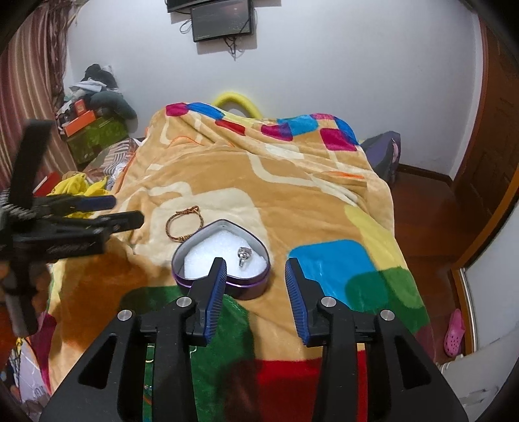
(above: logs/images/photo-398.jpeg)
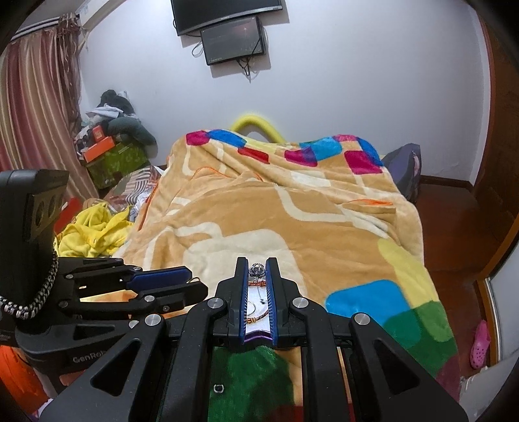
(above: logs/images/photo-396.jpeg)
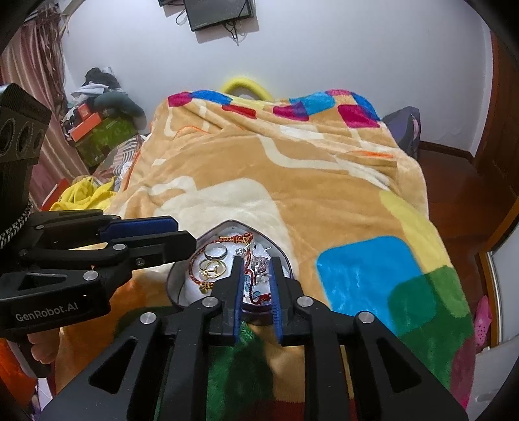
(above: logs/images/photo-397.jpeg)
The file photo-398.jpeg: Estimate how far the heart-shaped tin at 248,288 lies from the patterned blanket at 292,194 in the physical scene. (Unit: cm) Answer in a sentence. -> It's about 18.0 cm.
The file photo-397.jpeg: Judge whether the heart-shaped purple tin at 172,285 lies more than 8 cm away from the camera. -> yep
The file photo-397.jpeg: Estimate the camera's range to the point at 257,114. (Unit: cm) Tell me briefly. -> About 57.4 cm.
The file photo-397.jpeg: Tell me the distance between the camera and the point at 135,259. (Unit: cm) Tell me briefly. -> Approximately 8.8 cm.
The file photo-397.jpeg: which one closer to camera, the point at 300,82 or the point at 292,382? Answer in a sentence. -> The point at 292,382 is nearer.
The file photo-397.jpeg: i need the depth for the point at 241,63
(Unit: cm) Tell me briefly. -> Close to 102.6 cm.
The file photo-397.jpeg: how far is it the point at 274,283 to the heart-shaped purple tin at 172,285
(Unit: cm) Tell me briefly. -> ~9.9 cm
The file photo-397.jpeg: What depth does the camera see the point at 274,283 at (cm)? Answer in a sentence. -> The depth is 9.3 cm.
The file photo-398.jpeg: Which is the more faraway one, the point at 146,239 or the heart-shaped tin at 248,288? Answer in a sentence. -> The more distant is the point at 146,239.
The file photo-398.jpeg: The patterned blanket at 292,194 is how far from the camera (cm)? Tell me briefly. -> Estimated at 31.3 cm.
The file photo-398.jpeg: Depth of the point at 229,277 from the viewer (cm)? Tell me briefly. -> Somewhere near 17.8 cm.
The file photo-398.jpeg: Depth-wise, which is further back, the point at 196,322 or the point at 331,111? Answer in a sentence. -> The more distant is the point at 331,111.
